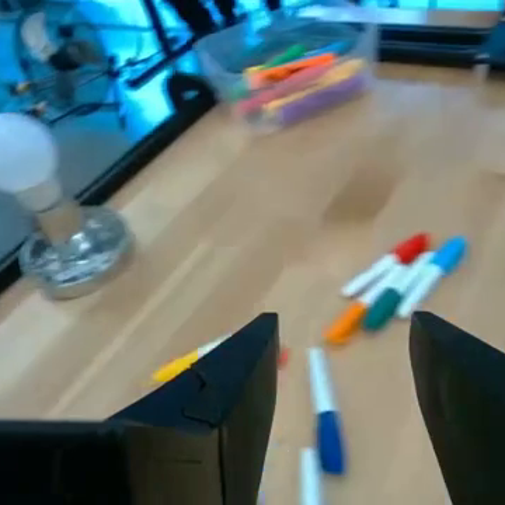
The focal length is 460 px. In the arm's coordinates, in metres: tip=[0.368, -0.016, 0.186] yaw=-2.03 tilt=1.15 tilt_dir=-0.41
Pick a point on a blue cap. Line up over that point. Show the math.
Blue cap: pixel (324, 417)
Spot straight below the gripper: below the picture
Gap right in the picture ≈ -0.011 m
Gap up in the picture ≈ 0.067 m
Picture right, in the arm's axes = (cos(yaw), sin(yaw)) = (cos(-2.03), sin(-2.03)) = (-0.443, -0.896)
Picture up, in the arm's axes = (-sin(yaw), cos(yaw)) = (0.896, -0.443)
Move = gap right × picture right + gap up × picture up = -0.011 × (-0.443, -0.896) + 0.067 × (0.896, -0.443) = (0.065, -0.020) m
Goal = tip + move = (0.368, -0.016) + (0.065, -0.020) = (0.433, -0.036) m
Distance to move = √(0.065² + (-0.020)²) = 0.068 m
Already lined up (within 0.02 m)? 0.068 ≥ 0.02, so no
